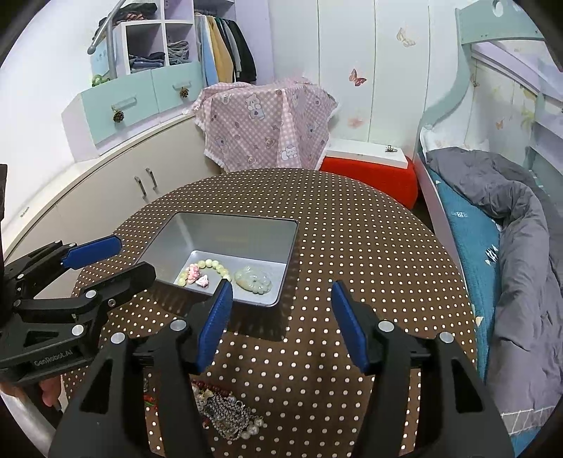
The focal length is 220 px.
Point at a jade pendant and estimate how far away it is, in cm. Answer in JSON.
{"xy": [252, 279], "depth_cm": 22.5}
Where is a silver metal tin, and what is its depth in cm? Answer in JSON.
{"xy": [169, 243], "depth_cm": 22.0}
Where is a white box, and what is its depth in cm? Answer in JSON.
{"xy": [365, 153], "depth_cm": 127.4}
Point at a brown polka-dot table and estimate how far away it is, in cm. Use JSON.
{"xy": [369, 247], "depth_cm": 25.8}
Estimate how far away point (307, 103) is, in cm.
103.1
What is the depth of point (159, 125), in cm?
79.8
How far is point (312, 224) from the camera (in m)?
0.297
